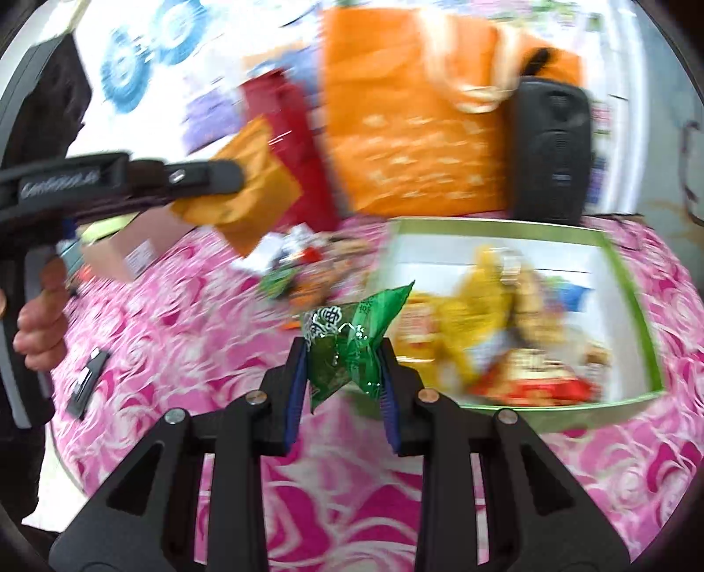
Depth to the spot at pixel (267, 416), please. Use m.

0.072 m

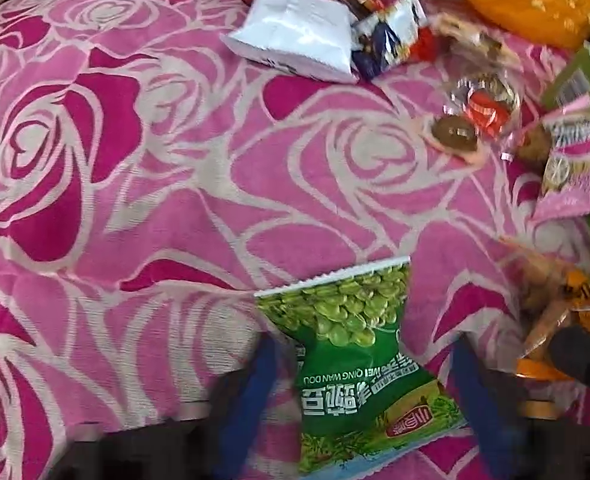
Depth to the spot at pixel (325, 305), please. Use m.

0.116 m

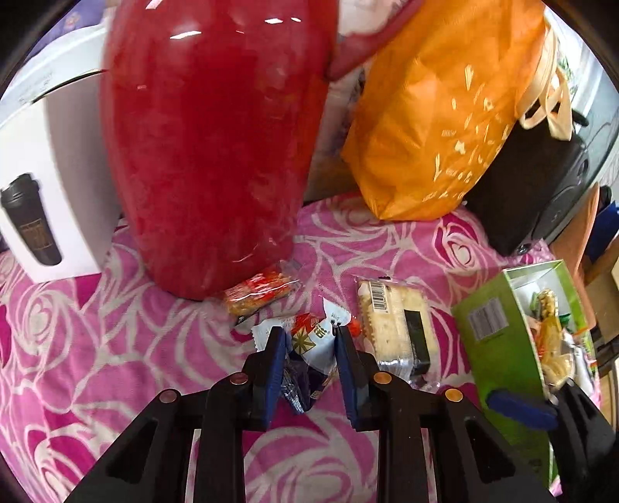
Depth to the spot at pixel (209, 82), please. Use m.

0.067 m

